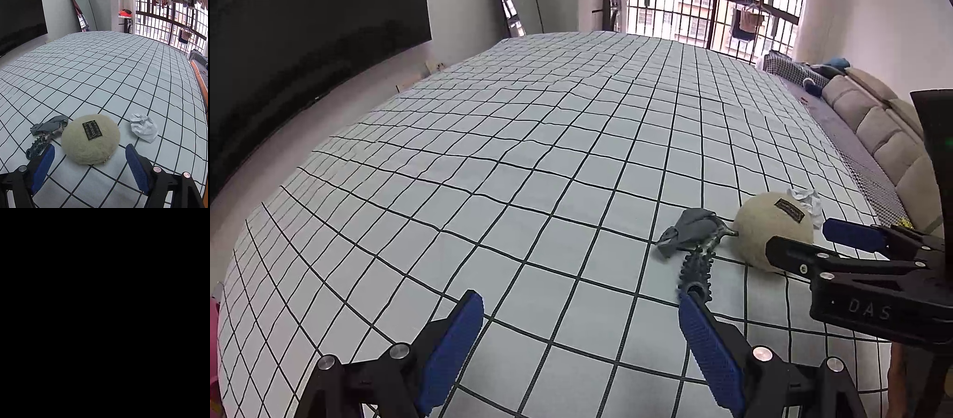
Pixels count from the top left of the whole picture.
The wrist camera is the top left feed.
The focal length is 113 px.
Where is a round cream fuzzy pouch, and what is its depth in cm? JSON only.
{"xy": [90, 139], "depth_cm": 11.9}
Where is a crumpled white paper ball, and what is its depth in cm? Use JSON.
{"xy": [144, 129], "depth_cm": 14.7}
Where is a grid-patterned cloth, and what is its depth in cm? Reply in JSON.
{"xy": [89, 76], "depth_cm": 26.8}
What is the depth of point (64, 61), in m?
0.341
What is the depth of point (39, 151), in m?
0.151
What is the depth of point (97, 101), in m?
0.213
